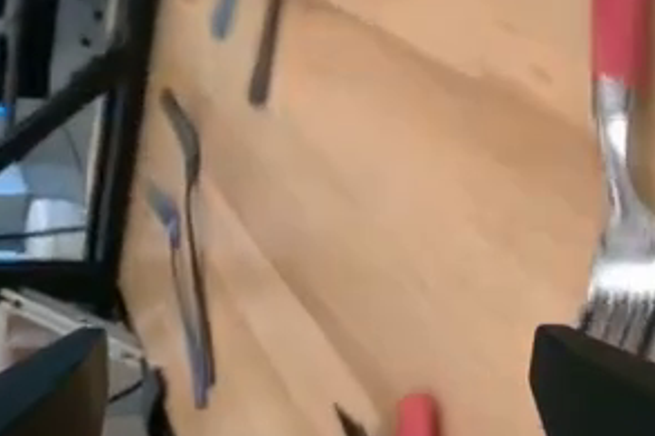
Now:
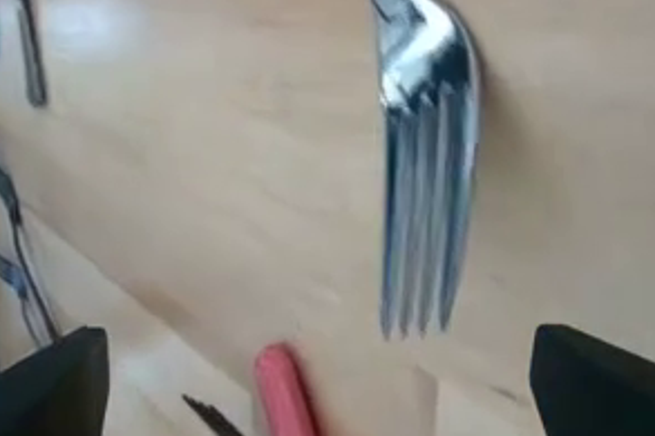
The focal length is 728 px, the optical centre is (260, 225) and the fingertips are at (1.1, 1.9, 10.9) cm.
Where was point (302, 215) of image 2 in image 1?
[485, 311]
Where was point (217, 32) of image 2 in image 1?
[458, 142]
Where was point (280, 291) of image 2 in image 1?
[439, 352]
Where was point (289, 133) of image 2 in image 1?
[497, 249]
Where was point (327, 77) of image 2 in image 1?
[547, 228]
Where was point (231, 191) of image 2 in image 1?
[424, 261]
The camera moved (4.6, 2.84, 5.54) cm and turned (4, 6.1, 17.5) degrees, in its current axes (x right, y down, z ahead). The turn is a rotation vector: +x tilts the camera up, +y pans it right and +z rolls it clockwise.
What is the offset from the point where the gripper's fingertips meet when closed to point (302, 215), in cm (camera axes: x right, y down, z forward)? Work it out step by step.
Same point in image 1: (485, 311)
Lens distortion: small
Without the rotation = (485, 311) rotated by (-4, -6.1, -17.5) degrees = (427, 300)
Disparity in x = 427 − 302 = 125 px
Pixels from centre = 427 − 260 = 167 px
Depth = (focal length × move right − pixels from centre × move ahead) ÷ disparity = (728 × 4.6 − 167 × 5.54) ÷ 125 = (3348.8 − 925.18) ÷ 125 = 2423.62 ÷ 125 = 19.4 cm
Right of the camera = (x − centre x) × depth ÷ focal length = (302 − 260) × 19.4 ÷ 728 = 1.1 cm
Down from the camera = (y − centre y) × depth ÷ focal length = (215 − 225) × 19.4 ÷ 728 = -0.3 cm
Offset = (right, down, depth) − fingertips = (1.1, -0.3, 19.4) − (1.1, 1.9, 10.9) = (0.0, -2.2, 8.5) cm
Is that point where the fingertips would close? no
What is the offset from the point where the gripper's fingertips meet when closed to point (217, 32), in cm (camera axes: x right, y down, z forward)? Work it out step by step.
Same point in image 1: (458, 142)
Lens distortion: small
Without the rotation = (458, 142) rotated by (-4, -6.1, -17.5) degrees = (351, 151)
Disparity in x = 351 − 217 = 134 px
Pixels from centre = 351 − 260 = 91 px
Depth = (focal length × move right − pixels from centre × move ahead) ÷ disparity = (728 × 4.6 − 91 × 5.54) ÷ 134 = (3348.8 − 504.14) ÷ 134 = 2844.66 ÷ 134 = 21.2 cm
Right of the camera = (x − centre x) × depth ÷ focal length = (217 − 260) × 21.2 ÷ 728 = -1.3 cm
Down from the camera = (y − centre y) × depth ÷ focal length = (32 − 225) × 21.2 ÷ 728 = -5.6 cm
Offset = (right, down, depth) − fingertips = (-1.3, -5.6, 21.2) − (1.1, 1.9, 10.9) = (-2.4, -7.5, 10.3) cm
Is that point where the fingertips would close? no
